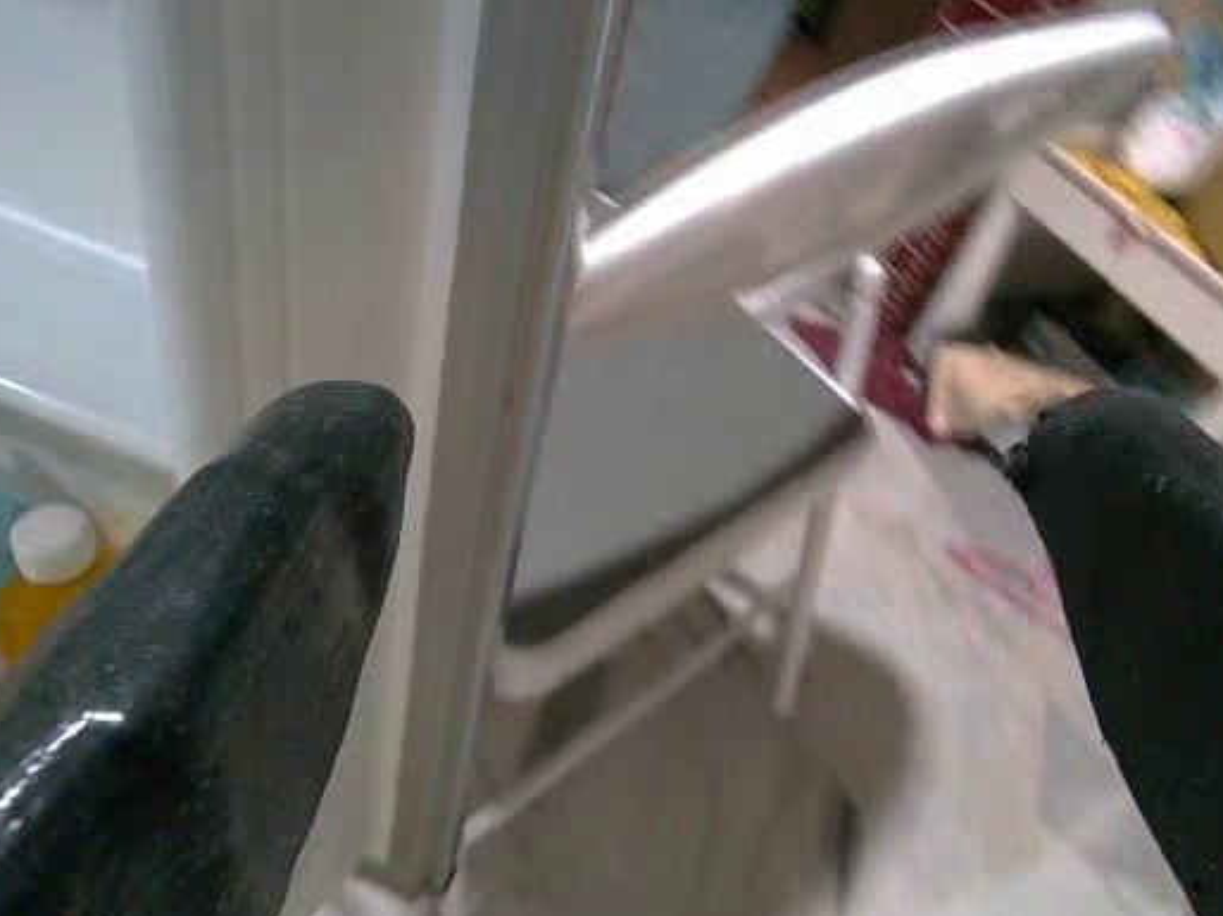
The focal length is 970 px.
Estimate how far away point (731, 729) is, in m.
0.933
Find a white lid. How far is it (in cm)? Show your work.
Position in the image: (53, 538)
Endpoints: (54, 505), (54, 581)
Apparent size = 581 − 505 = 76 px
Physical size ≈ 3.1 cm
Distance from the camera = focal length × physical size ÷ apparent size = 970 × 3.1 ÷ 76 = 39.6 cm
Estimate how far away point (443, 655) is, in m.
0.399
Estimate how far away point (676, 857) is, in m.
0.841
